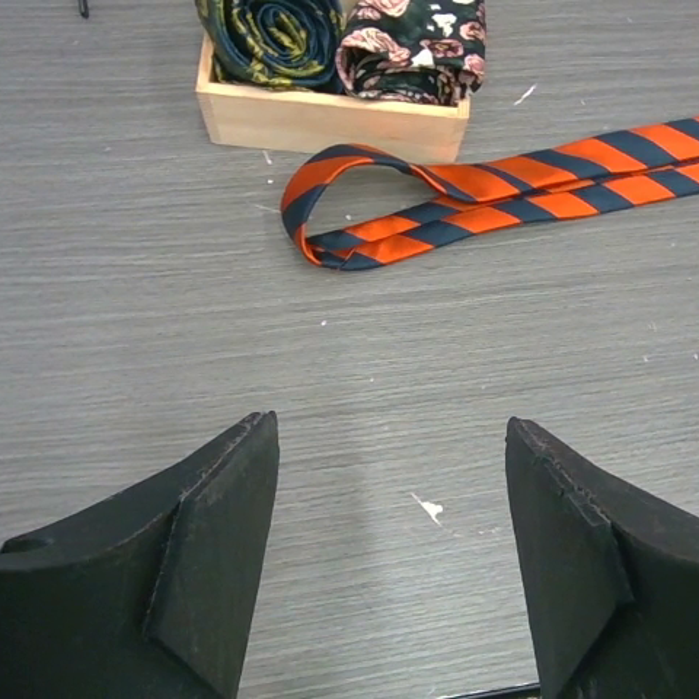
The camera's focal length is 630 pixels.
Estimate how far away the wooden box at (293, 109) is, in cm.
37.6
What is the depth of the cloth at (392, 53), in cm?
34.7
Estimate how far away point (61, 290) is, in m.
0.373
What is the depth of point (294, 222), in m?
0.378
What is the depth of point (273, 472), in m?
0.142
